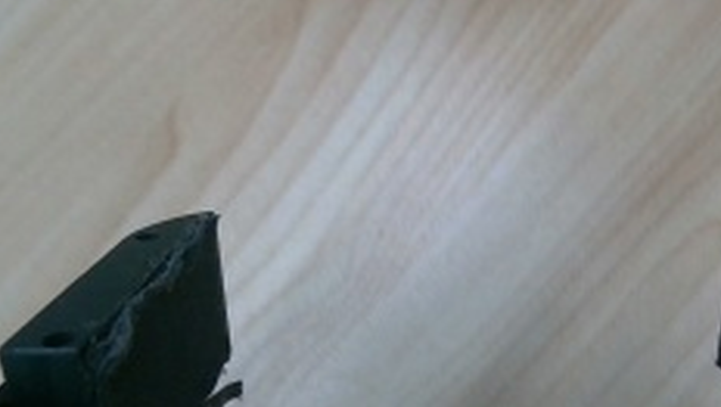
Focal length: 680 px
the surface at (657, 7) depth estimate ... 0.160 m.
farther object (the surface at (371, 1) | the surface at (41, 29)) ... The surface at (41, 29).
depth to the surface at (601, 160) ... 0.146 m.
depth to the surface at (200, 138) ... 0.183 m.
the surface at (374, 150) camera depth ... 0.165 m.
the surface at (660, 200) camera distance ... 0.138 m.
the surface at (200, 138) distance from the surface at (371, 1) ... 0.058 m.
